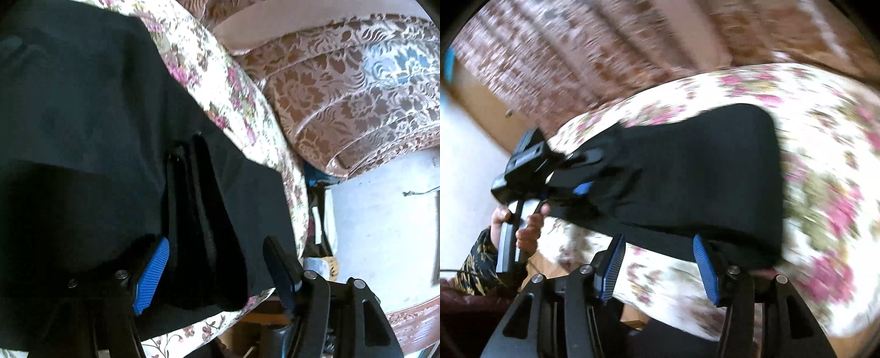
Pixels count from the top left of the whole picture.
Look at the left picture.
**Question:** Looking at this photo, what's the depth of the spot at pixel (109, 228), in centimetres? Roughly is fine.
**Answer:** Approx. 9 centimetres

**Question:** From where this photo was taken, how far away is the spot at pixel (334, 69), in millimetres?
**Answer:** Approx. 405 millimetres

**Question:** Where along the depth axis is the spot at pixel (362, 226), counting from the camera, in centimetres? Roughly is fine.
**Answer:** Approx. 108 centimetres

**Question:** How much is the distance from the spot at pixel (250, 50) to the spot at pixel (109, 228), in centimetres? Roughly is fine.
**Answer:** Approx. 49 centimetres

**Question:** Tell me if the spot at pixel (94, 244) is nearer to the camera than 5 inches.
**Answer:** Yes

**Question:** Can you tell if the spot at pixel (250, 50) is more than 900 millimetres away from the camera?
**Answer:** No

